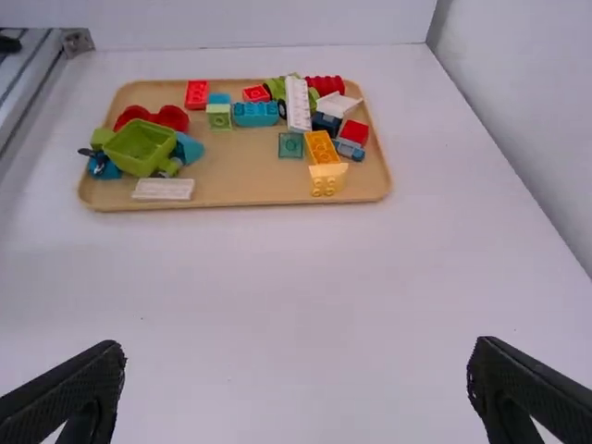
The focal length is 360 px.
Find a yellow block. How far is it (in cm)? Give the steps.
Pixel: (327, 176)
Opposite edges: (311, 181), (345, 178)
Span in the image = sqrt((345 - 311)^2 + (181 - 178)^2) = 34 px
True span: about 4.1 cm
Depth = focal length * true span / span in the image = 360 * 4.1 / 34 = 43.4 cm
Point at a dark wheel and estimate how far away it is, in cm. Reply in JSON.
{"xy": [282, 110], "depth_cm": 52.8}
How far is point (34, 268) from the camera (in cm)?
37.0
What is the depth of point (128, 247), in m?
0.391
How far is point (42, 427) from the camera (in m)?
0.066
